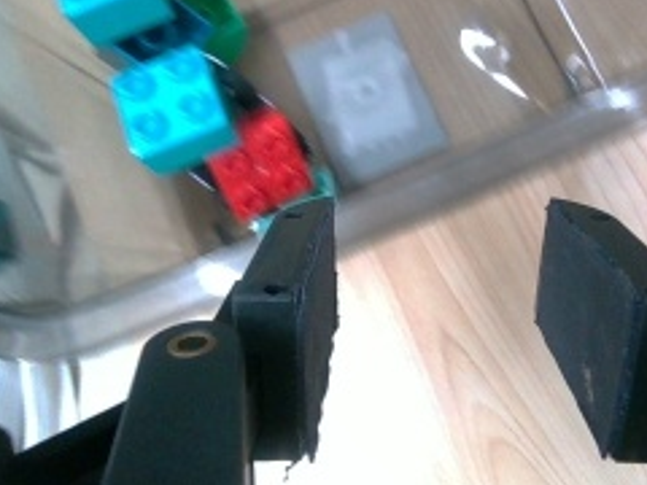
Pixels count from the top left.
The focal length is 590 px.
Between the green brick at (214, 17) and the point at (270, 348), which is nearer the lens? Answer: the point at (270, 348)
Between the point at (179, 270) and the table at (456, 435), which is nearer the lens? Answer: the point at (179, 270)
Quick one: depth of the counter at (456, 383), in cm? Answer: about 24.0 centimetres
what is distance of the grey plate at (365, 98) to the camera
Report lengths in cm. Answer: about 26.1 centimetres
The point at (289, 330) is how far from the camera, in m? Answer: about 0.075 metres
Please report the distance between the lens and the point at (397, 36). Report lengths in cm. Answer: about 26.2 centimetres
